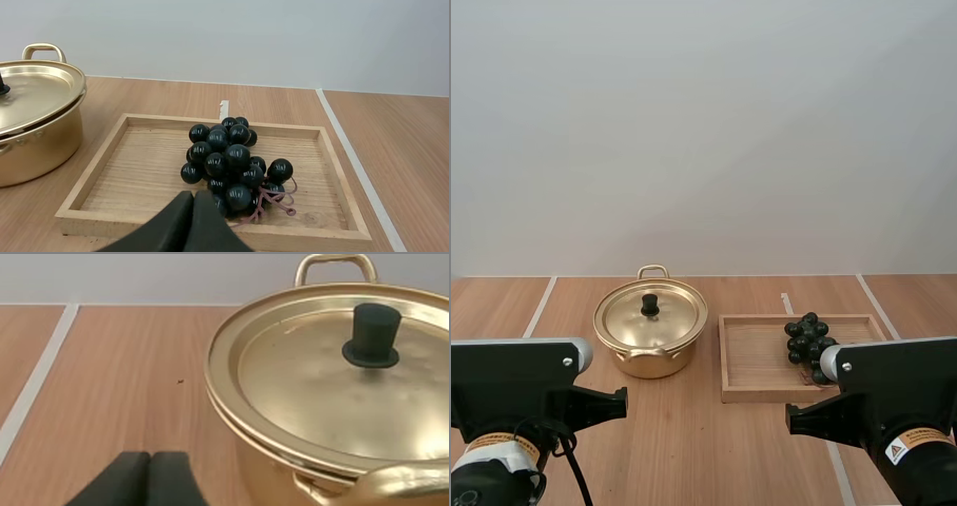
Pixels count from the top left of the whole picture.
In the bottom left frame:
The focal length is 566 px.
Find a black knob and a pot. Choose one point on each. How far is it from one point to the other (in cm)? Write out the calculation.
Black knob: pixel (373, 335), depth ≈ 26.8 cm
Pot: pixel (384, 415), depth ≈ 24.6 cm
Difference across the image ≈ 3.5 cm
Depth difference = 26.8 - 24.6 = 2.2 cm
Total distance = √(difference across the image² + depth difference²) = √(3.5² + 2.2²) = 4.1 cm
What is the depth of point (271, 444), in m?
0.23
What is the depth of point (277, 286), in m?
0.49
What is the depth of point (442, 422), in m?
0.24
